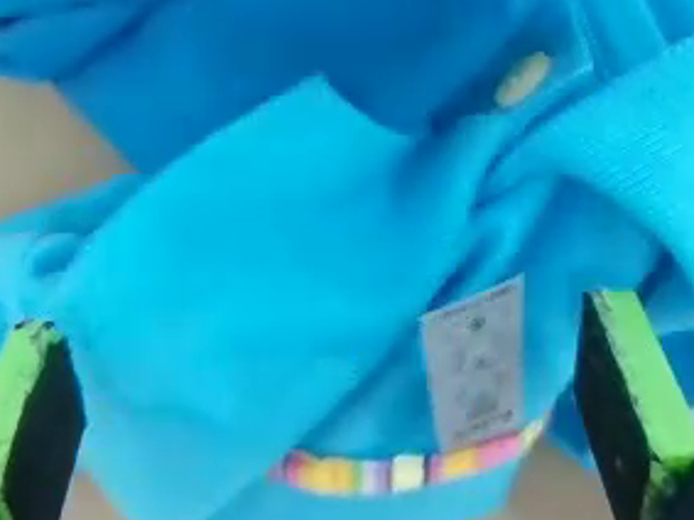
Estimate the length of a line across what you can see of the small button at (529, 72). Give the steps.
Real size ≈ 1.2 cm
Opposite edges: (493, 102), (550, 56)
Size in the image = √((550 - 493)² + (102 - 56)²) = 73 px
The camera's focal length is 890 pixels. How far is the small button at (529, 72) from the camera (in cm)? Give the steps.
Distance from the camera = focal length · real size / size in the image = 890 · 1.2 / 73 = 14.6 cm
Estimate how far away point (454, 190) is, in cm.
13.4
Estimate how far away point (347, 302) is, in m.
0.14
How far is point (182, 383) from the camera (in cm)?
13.8
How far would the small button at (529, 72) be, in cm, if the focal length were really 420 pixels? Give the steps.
Distance from the camera = focal length · real size / size in the image = 420 · 1.2 / 73 = 6.9 cm
